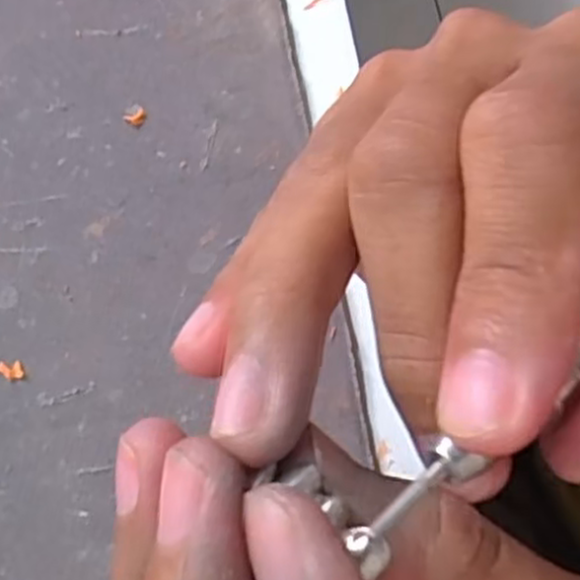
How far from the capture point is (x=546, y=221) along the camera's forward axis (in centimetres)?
10.1

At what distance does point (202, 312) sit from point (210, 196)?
94mm

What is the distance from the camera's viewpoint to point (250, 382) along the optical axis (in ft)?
0.34

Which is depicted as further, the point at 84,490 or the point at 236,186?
the point at 236,186

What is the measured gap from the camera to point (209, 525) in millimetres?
95

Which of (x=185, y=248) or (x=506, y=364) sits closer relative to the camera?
(x=506, y=364)

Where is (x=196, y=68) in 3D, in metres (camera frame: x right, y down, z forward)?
(-0.029, -0.069, 0.222)

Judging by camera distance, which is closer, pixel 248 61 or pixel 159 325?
pixel 159 325

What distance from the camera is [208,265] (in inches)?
7.94

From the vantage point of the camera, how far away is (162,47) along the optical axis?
22.2cm

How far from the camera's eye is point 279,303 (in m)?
0.11

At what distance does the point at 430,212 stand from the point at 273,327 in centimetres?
2.9

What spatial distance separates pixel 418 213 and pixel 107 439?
0.366 ft

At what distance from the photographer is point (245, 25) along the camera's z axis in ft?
0.74

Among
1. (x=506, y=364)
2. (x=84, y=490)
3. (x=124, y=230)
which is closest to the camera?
(x=506, y=364)

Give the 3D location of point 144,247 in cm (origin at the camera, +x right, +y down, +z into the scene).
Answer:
(-4.0, -1.2, 20.3)

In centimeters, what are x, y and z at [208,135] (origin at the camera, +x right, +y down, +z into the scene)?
(-2.4, -4.6, 21.4)

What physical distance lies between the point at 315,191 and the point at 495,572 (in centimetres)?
6.0

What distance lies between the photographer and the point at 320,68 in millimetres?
224

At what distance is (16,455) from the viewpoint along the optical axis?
0.19 metres

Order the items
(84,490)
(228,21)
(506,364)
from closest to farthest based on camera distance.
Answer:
1. (506,364)
2. (84,490)
3. (228,21)
